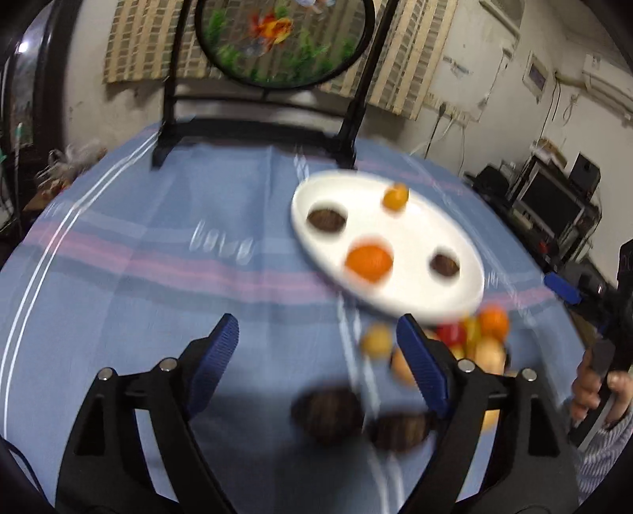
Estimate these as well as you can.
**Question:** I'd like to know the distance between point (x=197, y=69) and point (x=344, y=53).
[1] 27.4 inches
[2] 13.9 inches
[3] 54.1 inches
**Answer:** [1] 27.4 inches

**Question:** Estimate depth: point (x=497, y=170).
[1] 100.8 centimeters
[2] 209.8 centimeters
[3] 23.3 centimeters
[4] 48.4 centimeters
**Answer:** [1] 100.8 centimeters

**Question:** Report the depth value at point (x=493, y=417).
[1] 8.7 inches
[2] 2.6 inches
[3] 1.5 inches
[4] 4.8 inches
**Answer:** [4] 4.8 inches

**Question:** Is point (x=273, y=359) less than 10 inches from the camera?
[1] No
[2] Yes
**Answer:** [2] Yes

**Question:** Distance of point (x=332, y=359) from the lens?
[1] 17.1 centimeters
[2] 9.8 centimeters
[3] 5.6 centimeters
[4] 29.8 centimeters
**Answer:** [1] 17.1 centimeters

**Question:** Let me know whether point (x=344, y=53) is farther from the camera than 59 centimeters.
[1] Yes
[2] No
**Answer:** [2] No

